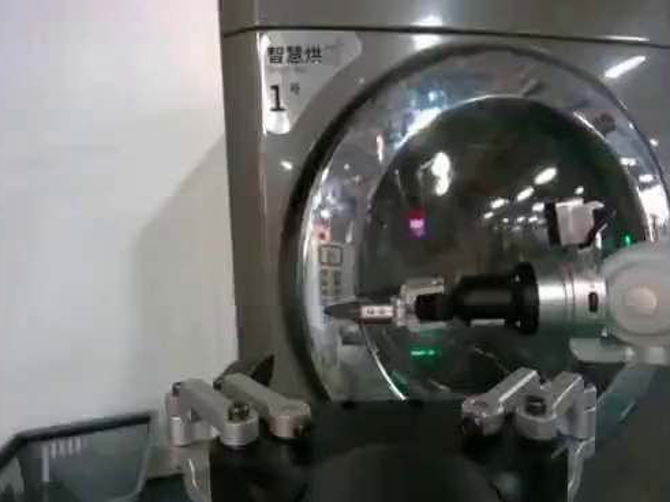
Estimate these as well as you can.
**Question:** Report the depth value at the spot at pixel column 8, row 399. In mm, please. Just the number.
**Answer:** 1117

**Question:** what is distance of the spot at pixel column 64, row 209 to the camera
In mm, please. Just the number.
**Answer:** 1152

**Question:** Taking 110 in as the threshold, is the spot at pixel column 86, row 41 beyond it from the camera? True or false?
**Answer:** false

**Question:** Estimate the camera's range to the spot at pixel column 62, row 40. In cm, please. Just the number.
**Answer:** 115.8

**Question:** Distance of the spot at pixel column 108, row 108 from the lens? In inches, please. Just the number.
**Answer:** 46.4

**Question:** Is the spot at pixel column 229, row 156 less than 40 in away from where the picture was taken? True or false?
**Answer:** true

